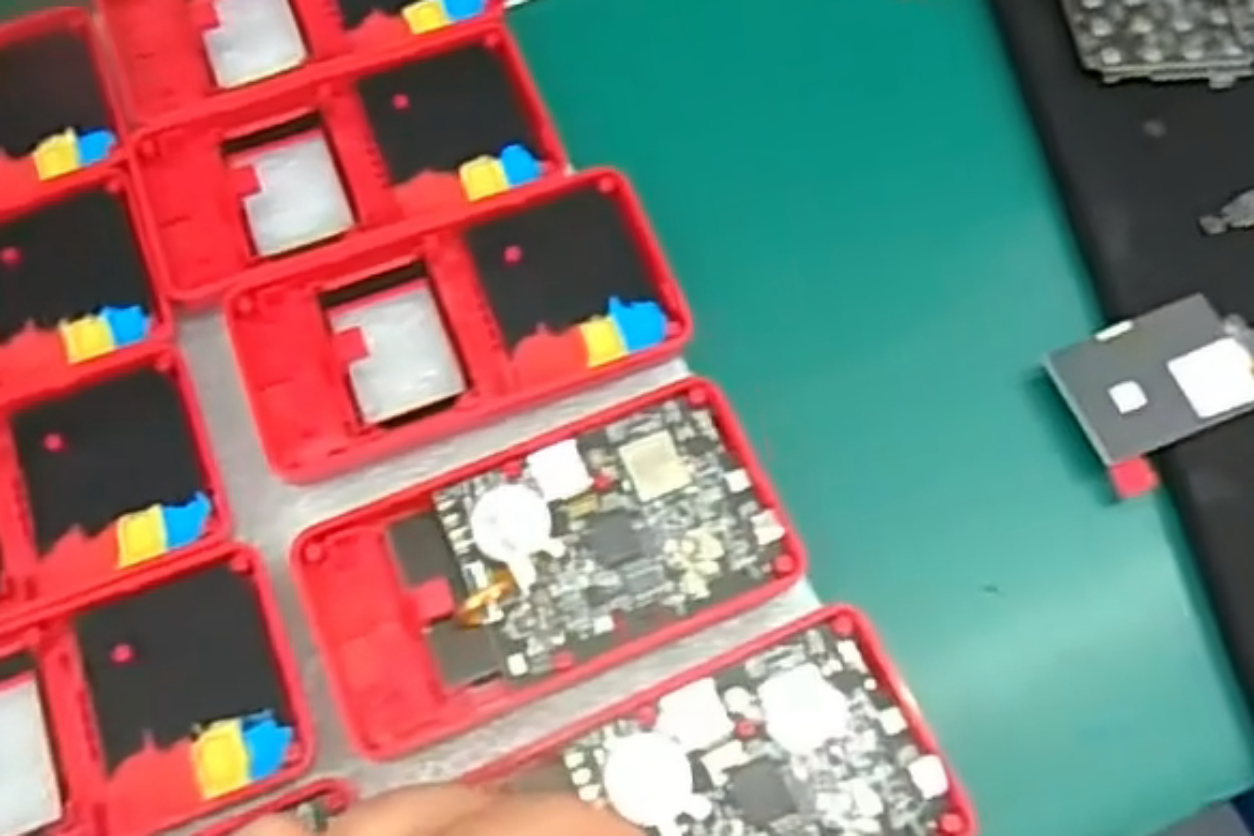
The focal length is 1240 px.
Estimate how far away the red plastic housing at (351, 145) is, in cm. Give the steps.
Opposite edges: (147, 225), (536, 90)
Real span ≈ 12.6 cm
Apparent span = sqrt((536 - 147)^2 + (225 - 90)^2) = 412 px
Depth = focal length * real span / apparent span = 1240 * 12.6 / 412 = 37.9 cm
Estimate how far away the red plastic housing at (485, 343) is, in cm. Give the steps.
Opposite edges: (248, 396), (663, 251)
Real span ≈ 12.5 cm
Apparent span = sqrt((663 - 248)^2 + (396 - 251)^2) = 440 px
Depth = focal length * real span / apparent span = 1240 * 12.5 / 440 = 35.2 cm
